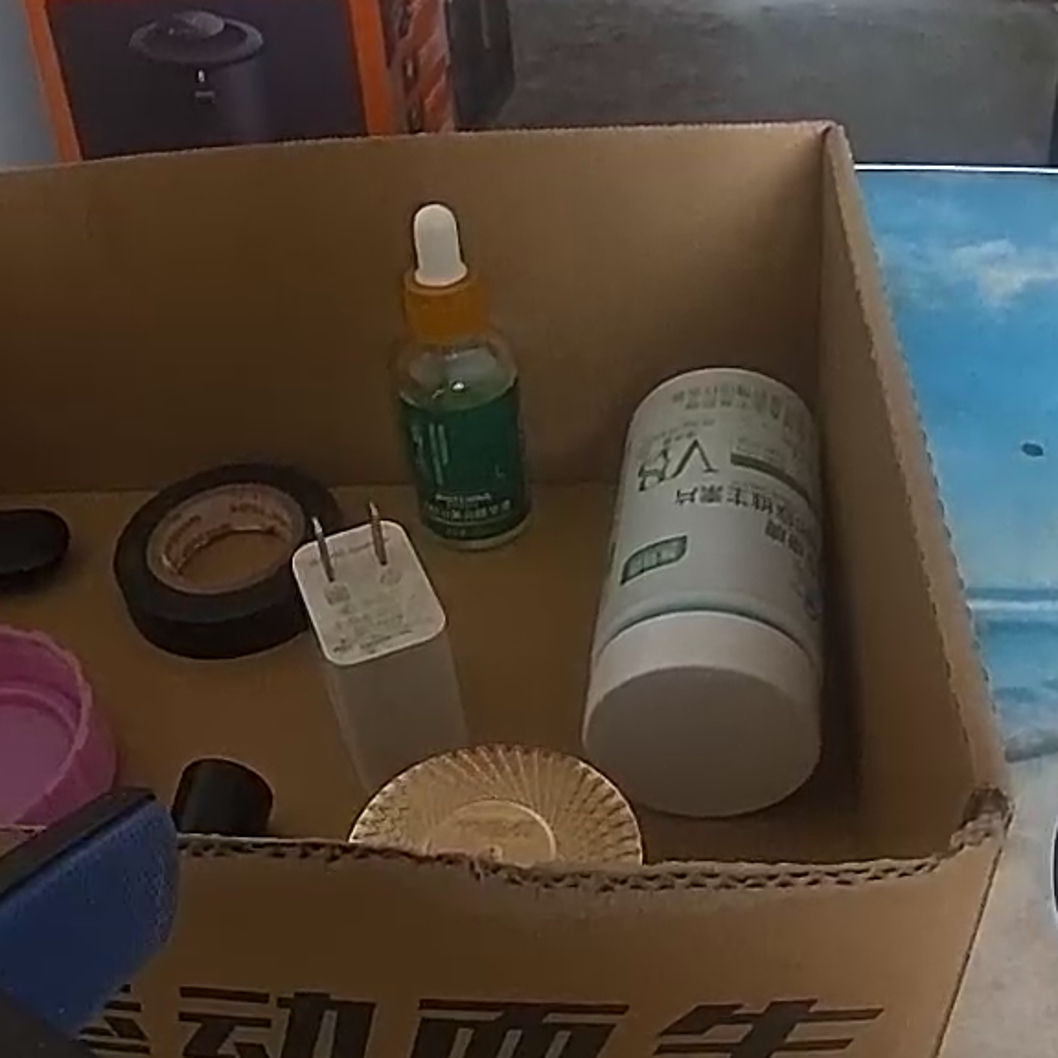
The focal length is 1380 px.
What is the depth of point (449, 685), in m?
0.299
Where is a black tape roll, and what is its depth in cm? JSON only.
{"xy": [238, 501], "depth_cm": 37.6}
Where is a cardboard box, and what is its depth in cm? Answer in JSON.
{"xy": [74, 335], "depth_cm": 36.9}
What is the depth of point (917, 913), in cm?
17.6
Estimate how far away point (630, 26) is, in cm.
185.4
